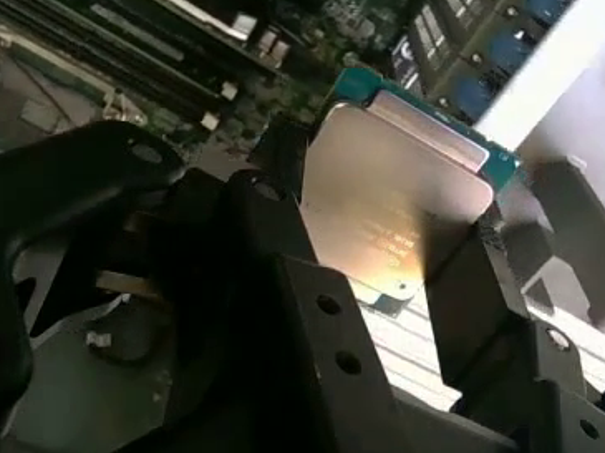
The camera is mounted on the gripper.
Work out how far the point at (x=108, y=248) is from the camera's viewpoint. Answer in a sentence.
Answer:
Along the camera's viewing axis, the point at (x=108, y=248) is 0.102 meters out.
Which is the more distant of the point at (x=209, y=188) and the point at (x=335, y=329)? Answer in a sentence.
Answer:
Of the pair the point at (x=209, y=188) and the point at (x=335, y=329), the one farther out is the point at (x=209, y=188).
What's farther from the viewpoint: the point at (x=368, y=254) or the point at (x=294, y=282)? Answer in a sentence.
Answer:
Comparing the point at (x=368, y=254) with the point at (x=294, y=282), the object at greater depth is the point at (x=368, y=254).
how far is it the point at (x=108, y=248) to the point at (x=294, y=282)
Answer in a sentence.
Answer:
In the real scene, the point at (x=108, y=248) and the point at (x=294, y=282) are separated by 0.032 meters, point to point.
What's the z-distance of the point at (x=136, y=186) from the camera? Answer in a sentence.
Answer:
Measured from the camera, the point at (x=136, y=186) is 0.102 meters away.
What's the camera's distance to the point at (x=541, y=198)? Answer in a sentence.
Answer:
The distance from the camera to the point at (x=541, y=198) is 0.397 meters.
